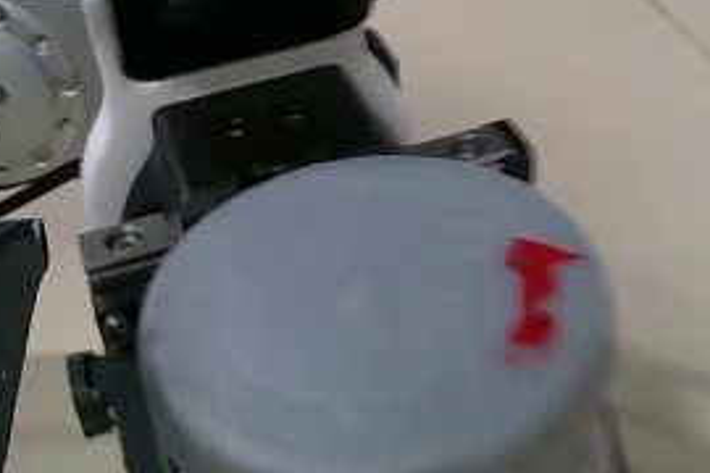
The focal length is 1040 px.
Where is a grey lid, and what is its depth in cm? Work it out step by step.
Location: (351, 384)
Opposite edges: (140, 348), (608, 348)
Size in the image = 608 - 140 = 468 px
True size: about 4.3 cm
Distance from the camera = focal length * true size / size in the image = 1040 * 4.3 / 468 = 9.6 cm
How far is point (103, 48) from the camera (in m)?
0.161
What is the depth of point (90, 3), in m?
0.150
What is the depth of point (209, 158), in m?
0.165
